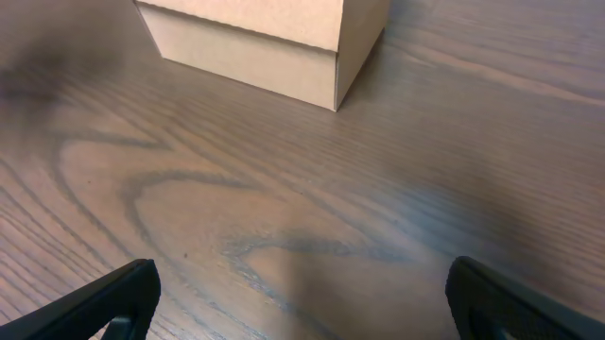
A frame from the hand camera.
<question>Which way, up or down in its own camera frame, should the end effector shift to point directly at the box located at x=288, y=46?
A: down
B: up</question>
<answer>B</answer>
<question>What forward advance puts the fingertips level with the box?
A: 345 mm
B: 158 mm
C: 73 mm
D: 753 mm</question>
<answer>B</answer>
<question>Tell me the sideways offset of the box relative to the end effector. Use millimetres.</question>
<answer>Left 9 mm</answer>
